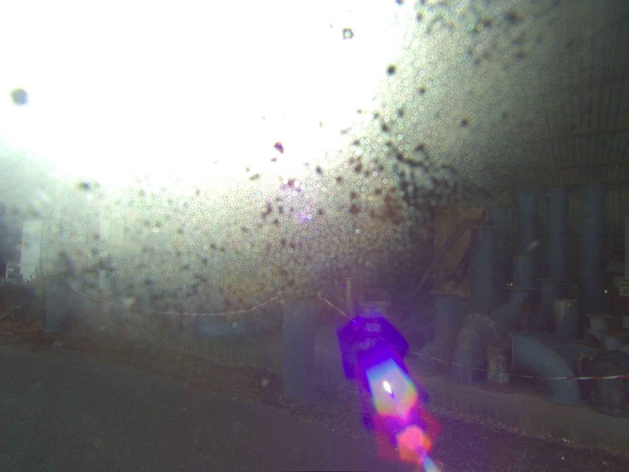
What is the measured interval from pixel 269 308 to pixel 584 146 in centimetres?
1048

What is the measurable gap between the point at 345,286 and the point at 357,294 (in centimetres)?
43

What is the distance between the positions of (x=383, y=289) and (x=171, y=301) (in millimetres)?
4924

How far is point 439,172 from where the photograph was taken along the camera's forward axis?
1477 cm

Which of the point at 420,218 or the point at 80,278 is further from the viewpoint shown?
the point at 420,218

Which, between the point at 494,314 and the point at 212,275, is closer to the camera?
the point at 494,314

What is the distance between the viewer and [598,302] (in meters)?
5.81

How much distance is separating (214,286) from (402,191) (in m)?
12.9

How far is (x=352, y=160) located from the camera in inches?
557

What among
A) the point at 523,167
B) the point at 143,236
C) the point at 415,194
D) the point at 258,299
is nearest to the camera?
the point at 258,299

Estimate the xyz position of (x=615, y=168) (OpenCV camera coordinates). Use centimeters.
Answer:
(1025, -219, 1296)

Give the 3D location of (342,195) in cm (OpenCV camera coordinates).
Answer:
(137, -190, 1871)

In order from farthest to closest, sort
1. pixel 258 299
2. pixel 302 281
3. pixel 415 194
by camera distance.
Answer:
pixel 415 194
pixel 302 281
pixel 258 299

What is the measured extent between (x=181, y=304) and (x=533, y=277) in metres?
5.84

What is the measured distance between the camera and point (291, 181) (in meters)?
17.6

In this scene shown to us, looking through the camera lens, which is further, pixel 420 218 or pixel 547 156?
pixel 420 218

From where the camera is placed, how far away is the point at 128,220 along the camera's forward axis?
36.0ft

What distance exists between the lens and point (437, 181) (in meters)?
16.0

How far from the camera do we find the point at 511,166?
1337 centimetres

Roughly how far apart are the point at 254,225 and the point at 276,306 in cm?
811

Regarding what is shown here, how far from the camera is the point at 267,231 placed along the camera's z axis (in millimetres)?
15542

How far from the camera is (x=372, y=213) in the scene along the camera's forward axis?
66.2 ft

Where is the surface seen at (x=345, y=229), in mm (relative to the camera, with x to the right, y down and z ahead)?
(1732, -312, 21096)
